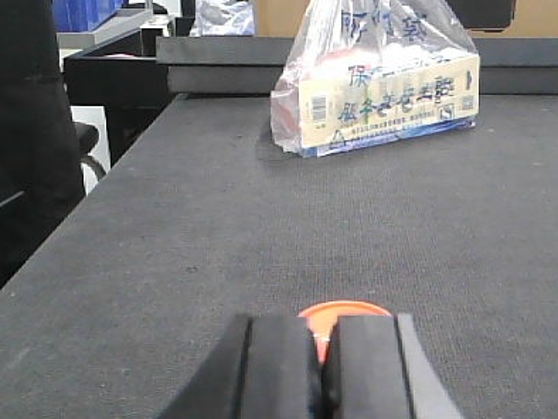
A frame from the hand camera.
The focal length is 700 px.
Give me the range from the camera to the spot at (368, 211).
568 millimeters

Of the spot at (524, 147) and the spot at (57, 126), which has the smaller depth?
the spot at (524, 147)

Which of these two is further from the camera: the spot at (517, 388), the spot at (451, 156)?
the spot at (451, 156)

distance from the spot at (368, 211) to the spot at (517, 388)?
233 millimeters

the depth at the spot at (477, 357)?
383 millimeters

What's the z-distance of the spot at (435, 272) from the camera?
472 millimeters

